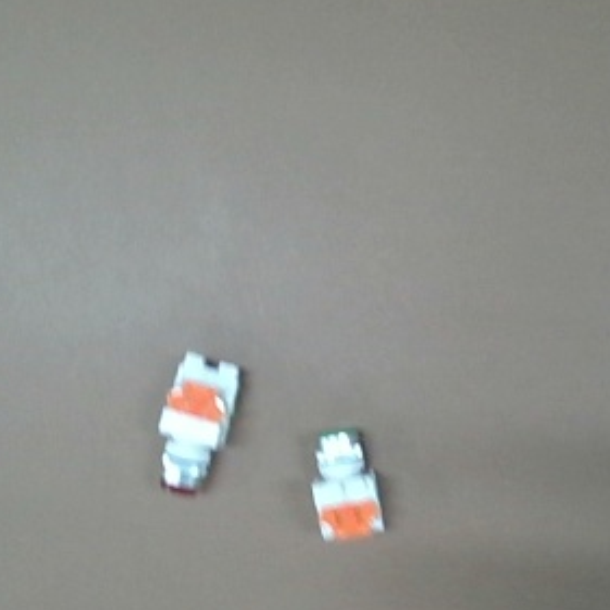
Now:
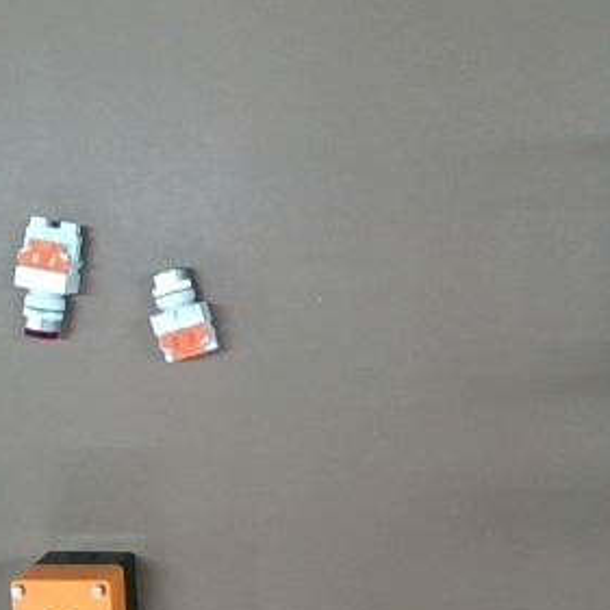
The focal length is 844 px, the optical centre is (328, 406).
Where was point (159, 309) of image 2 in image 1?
[323, 477]
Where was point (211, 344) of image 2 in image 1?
[377, 523]
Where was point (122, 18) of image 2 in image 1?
[317, 145]
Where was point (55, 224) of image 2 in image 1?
[212, 364]
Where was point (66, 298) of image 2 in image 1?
[214, 451]
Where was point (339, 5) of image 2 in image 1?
[566, 156]
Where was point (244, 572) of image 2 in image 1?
out of view
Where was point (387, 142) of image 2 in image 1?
[605, 312]
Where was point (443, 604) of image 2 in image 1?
out of view
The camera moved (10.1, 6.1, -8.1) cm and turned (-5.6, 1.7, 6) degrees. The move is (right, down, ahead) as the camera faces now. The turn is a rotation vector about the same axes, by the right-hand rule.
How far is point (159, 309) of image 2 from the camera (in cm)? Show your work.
Match in image 1: (323, 477)
Lens distortion: small
With the camera's turn undone = (323, 477) rotated by (5.6, -1.7, -6) degrees = (301, 396)
Shift in x = 301 - 159 = 142 px
Pixels from centre = 301 - 328 = -27 px
Depth = (focal length · move right - pixels from centre · move ahead) / shift = (844 · 10.1 - (-27) · (-8.1)) / 142 = (8524.4 - 218.7) / 142 = 8305.7 / 142 = 58.5 cm
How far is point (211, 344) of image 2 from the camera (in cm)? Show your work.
Match in image 1: (377, 523)
Lens distortion: small
With the camera's turn undone = (377, 523) rotated by (5.6, -1.7, -6) degrees = (359, 435)
Shift in x = 359 - 211 = 148 px
Pixels from centre = 359 - 328 = 31 px
Depth = (focal length · move right - pixels from centre · move ahead) / shift = (844 · 10.1 - 31 · (-8.1)) / 148 = (8524.4 - (-251.1)) / 148 = 8775.5 / 148 = 59.3 cm
